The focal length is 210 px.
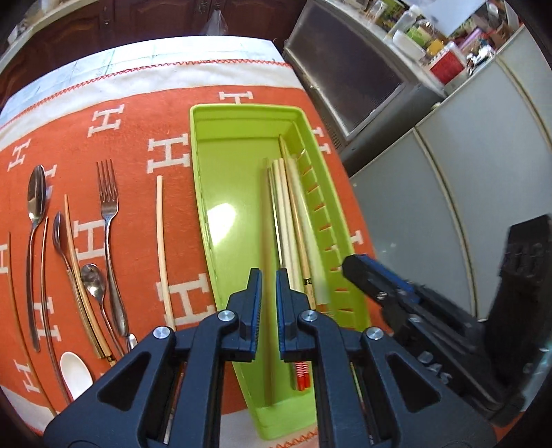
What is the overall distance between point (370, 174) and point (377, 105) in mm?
225

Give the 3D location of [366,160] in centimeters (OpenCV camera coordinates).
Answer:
(34.9, -20.6, 70.1)

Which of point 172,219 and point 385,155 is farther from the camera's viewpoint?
point 385,155

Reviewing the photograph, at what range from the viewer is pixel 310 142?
20.5 centimetres

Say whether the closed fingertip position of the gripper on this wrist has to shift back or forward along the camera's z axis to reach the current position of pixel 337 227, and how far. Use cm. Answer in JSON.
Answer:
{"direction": "forward", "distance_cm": 5.4}

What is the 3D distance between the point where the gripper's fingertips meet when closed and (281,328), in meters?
0.06

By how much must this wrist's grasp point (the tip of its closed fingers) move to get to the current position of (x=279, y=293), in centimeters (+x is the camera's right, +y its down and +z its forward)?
(0.4, 0.2, -3.4)

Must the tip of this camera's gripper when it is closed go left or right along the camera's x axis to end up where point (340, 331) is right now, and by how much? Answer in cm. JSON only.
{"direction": "right", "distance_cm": 2.7}

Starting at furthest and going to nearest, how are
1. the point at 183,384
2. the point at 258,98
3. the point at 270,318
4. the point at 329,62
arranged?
the point at 329,62, the point at 258,98, the point at 270,318, the point at 183,384

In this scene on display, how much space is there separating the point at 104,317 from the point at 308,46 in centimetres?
97.7

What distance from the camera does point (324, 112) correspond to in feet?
2.26

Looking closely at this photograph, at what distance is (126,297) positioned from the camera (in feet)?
0.47

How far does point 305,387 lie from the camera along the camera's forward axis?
0.518 feet

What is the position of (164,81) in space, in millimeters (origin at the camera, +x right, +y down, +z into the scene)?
(-150, -191, 227)

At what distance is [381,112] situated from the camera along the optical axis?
0.49 m

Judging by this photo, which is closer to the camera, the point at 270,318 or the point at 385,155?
the point at 270,318

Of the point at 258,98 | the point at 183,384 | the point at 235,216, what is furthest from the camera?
the point at 258,98

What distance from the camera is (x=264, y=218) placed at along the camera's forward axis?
20.6 cm

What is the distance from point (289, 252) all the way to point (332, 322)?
0.404 feet

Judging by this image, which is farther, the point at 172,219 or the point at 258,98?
the point at 258,98

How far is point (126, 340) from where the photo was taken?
0.13 m

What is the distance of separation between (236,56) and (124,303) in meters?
0.39

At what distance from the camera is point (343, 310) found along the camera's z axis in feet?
0.60

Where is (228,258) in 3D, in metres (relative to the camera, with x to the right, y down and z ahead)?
(-0.037, 0.037, 0.184)

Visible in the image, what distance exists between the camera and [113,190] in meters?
0.17

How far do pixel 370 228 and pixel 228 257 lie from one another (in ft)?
2.00

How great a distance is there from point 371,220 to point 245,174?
1.880 ft
